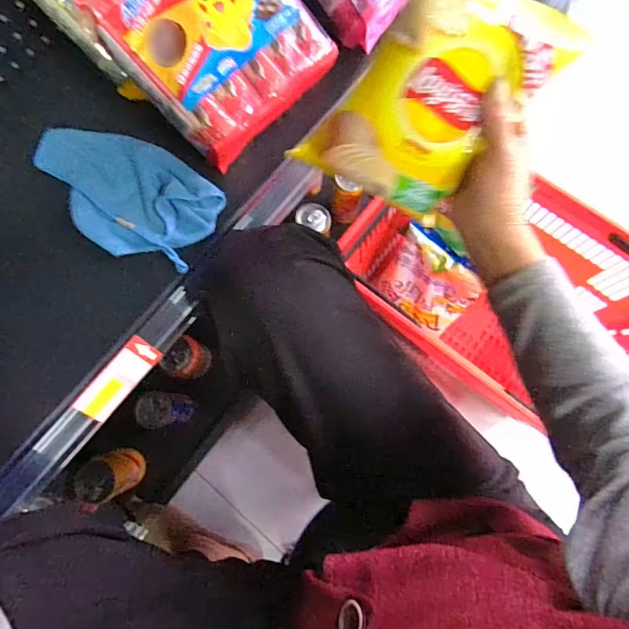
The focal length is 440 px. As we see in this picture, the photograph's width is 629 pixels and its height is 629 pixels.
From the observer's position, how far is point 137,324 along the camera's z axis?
17.96 inches

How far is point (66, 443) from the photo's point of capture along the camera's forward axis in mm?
452

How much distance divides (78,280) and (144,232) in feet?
0.97

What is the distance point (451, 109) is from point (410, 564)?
35.9 cm

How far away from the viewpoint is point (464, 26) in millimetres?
311

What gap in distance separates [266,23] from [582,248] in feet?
1.91

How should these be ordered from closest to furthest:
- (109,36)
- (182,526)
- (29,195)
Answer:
(109,36), (29,195), (182,526)

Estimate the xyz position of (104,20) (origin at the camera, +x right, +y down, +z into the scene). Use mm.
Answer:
(-199, -279, 387)

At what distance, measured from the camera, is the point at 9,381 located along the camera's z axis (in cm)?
64.4

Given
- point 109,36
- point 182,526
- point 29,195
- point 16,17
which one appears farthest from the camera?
point 182,526

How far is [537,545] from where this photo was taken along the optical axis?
390 millimetres

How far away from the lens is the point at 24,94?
531mm

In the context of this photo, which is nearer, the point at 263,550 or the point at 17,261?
the point at 17,261

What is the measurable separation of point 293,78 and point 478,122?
211 millimetres

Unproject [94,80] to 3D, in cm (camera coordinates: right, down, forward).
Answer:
(-30.4, -32.3, 56.9)

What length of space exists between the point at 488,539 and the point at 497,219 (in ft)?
0.90

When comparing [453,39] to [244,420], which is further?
[244,420]

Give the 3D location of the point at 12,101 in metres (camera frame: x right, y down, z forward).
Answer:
(-0.386, -0.273, 0.526)

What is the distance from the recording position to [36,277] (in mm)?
642

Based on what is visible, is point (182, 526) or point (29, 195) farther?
point (182, 526)

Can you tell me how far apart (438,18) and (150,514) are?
78.7 centimetres

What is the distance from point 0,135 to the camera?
54.1 cm

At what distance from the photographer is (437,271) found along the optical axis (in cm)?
70.6
